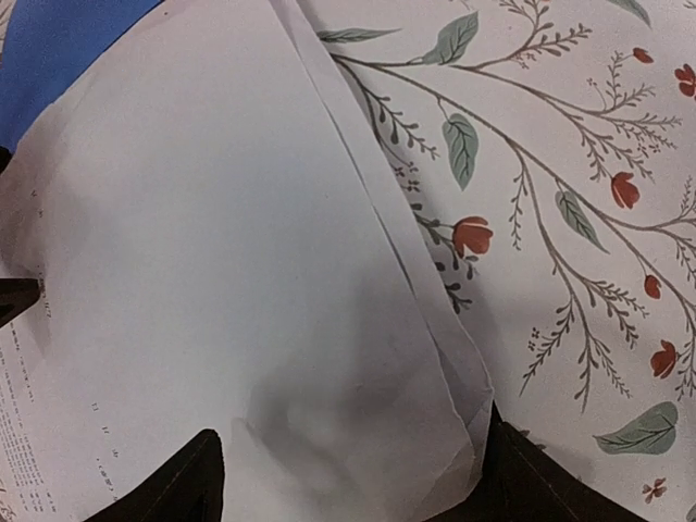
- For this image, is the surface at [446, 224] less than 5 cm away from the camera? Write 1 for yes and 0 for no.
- 0
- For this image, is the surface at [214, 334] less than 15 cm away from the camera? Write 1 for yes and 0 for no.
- 1
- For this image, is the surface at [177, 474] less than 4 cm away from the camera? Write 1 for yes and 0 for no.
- 0
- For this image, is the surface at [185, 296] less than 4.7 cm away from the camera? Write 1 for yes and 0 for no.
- 0
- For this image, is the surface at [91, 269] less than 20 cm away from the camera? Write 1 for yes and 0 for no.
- 1
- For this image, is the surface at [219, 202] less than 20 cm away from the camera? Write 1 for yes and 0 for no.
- 1
